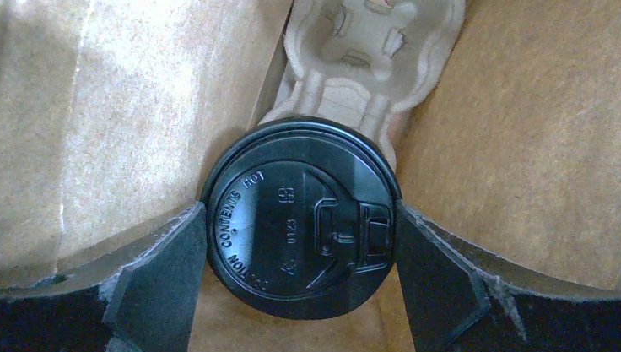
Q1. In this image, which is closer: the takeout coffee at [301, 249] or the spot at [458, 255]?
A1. The spot at [458, 255]

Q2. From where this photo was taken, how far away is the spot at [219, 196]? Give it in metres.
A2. 0.139 metres

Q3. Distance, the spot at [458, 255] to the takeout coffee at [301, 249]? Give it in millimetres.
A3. 67 millimetres

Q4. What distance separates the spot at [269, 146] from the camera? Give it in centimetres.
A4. 13.8 centimetres

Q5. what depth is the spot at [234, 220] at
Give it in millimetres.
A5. 140 millimetres

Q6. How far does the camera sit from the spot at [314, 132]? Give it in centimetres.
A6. 14.1 centimetres

